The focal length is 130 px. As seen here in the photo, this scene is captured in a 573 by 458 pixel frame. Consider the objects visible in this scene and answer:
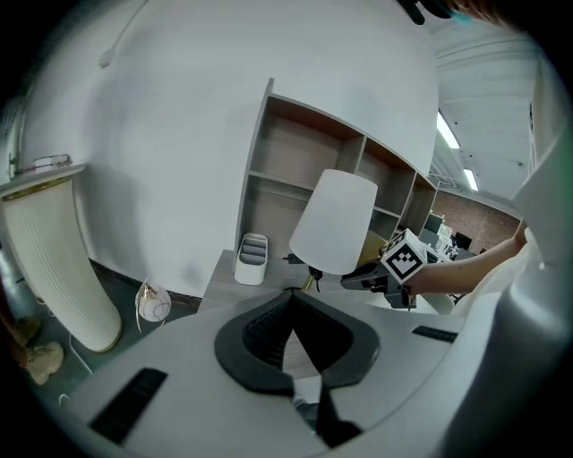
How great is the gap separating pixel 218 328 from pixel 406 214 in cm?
96.9

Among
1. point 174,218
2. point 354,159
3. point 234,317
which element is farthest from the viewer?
point 174,218

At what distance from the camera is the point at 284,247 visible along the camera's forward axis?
0.60 metres

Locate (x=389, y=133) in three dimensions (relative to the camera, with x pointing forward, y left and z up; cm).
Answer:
(47.2, -48.1, 44.5)

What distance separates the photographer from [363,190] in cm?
20.7

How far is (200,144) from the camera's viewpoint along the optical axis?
0.39 m

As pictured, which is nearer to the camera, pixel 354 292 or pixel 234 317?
pixel 234 317

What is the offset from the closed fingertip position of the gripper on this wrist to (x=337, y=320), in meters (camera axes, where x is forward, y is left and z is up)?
(-0.048, -0.018, 0.003)

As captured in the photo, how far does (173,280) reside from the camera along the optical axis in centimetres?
58.0

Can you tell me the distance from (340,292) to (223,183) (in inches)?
24.69

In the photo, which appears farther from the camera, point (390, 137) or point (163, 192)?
point (390, 137)

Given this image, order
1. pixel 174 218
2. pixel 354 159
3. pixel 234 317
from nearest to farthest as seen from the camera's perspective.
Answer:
pixel 234 317 → pixel 354 159 → pixel 174 218

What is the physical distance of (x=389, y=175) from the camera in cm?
55.1

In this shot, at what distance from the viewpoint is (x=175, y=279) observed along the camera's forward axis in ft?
1.90

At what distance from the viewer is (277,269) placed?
536 mm

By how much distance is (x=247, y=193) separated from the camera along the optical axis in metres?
0.42

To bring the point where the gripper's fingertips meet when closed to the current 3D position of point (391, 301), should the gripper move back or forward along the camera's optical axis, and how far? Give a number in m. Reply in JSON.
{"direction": "forward", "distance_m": 0.122}

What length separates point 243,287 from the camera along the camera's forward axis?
0.41 metres

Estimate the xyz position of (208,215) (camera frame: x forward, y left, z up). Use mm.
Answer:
(492, 318, 50)

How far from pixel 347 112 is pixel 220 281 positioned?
2.589 ft

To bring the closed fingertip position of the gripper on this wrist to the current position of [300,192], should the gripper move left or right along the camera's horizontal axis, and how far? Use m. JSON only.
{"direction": "right", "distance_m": 0.040}

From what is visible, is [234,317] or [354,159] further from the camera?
[354,159]

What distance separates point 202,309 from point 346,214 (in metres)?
0.41

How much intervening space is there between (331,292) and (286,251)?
0.26 m

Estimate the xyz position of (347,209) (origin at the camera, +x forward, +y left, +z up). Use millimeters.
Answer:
(211, -98, 29)

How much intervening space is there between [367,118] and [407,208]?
1.818ft

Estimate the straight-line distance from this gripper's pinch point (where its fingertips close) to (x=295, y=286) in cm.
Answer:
40.0
